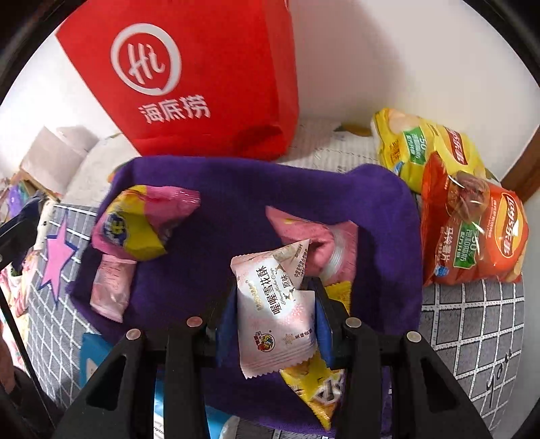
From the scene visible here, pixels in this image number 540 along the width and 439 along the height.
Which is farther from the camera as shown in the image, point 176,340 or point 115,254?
point 115,254

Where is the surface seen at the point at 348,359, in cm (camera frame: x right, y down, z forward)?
(2.7, 4.8, 6.3)

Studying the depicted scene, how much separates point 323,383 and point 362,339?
0.044m

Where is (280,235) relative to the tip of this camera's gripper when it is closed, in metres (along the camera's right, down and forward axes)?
(0.003, -0.033, 0.010)

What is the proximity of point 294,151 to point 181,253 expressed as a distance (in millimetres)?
174

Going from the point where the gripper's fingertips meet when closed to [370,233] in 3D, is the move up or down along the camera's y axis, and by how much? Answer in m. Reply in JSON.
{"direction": "up", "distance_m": 0.033}

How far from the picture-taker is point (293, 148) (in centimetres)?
24.2

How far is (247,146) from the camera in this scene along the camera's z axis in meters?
0.204

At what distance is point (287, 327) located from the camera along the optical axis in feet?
0.286

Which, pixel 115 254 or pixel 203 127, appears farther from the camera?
pixel 203 127

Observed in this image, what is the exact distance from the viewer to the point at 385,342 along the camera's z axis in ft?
0.216

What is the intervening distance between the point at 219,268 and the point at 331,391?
13.5 centimetres

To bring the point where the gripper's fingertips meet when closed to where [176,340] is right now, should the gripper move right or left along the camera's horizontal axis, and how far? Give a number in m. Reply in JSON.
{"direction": "left", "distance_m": 0.037}

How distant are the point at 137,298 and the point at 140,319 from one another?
22 mm

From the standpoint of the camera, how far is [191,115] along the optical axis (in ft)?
0.561

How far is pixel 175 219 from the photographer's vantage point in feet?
0.587

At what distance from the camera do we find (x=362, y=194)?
0.167m

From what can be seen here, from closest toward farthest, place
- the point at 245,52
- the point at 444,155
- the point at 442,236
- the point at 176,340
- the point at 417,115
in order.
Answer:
the point at 176,340 → the point at 245,52 → the point at 442,236 → the point at 444,155 → the point at 417,115

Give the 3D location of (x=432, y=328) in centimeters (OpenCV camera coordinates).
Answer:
(14.4, 9.0, 13.2)

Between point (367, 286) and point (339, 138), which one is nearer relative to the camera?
point (367, 286)

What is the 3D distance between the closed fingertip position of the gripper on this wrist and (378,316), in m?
0.081

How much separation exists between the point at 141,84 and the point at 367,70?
10.10 inches

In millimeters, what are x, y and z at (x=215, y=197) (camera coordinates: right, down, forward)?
(-60, -33, 203)

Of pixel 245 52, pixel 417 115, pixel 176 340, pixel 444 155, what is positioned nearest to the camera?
pixel 176 340

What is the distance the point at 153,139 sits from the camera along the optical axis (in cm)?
21.5

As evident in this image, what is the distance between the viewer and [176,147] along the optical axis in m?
0.221

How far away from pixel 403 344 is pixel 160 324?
19.2 centimetres
